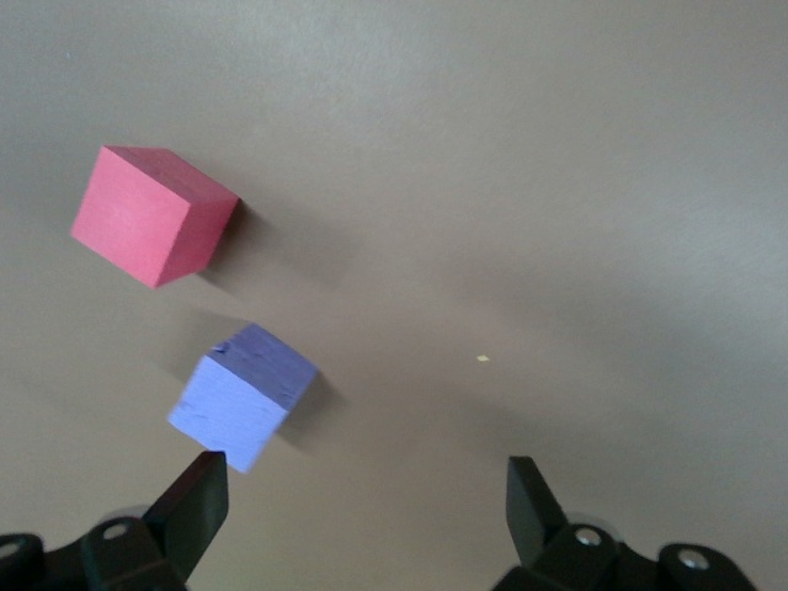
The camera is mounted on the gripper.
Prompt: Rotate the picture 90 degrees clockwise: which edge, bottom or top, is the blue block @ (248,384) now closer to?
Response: Top.

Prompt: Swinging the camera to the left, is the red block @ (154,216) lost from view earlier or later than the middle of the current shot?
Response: Later.

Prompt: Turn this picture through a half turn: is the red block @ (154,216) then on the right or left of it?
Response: Right.

